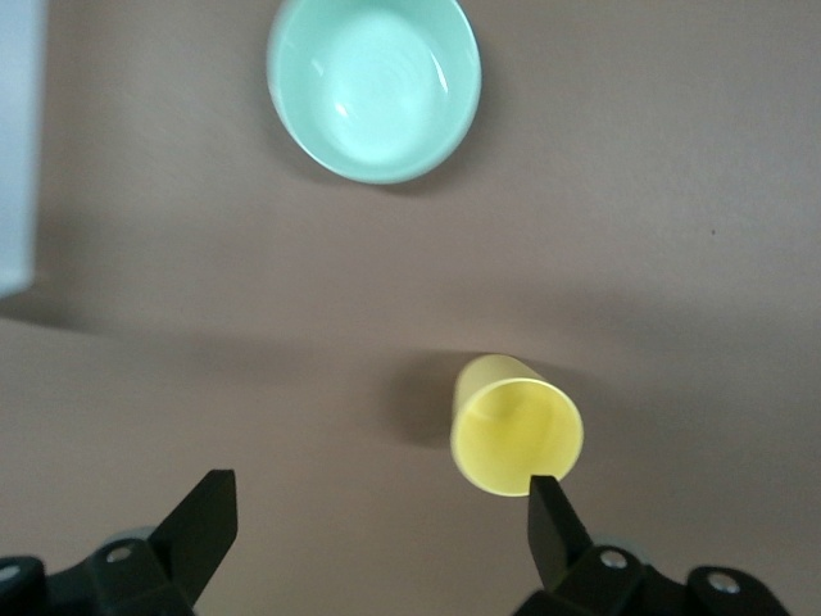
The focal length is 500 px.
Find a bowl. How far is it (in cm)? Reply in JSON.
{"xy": [375, 87], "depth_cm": 32.4}
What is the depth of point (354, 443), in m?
0.381
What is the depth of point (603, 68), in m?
0.328
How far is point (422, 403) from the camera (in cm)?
37.5
